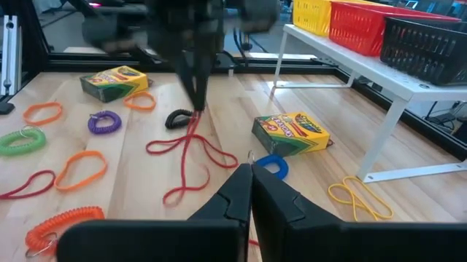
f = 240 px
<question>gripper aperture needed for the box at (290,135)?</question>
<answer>4.1 inches.</answer>
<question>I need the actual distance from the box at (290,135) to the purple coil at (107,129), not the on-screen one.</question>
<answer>10.6 inches.</answer>
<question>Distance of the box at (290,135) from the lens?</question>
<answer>13.6 inches.</answer>
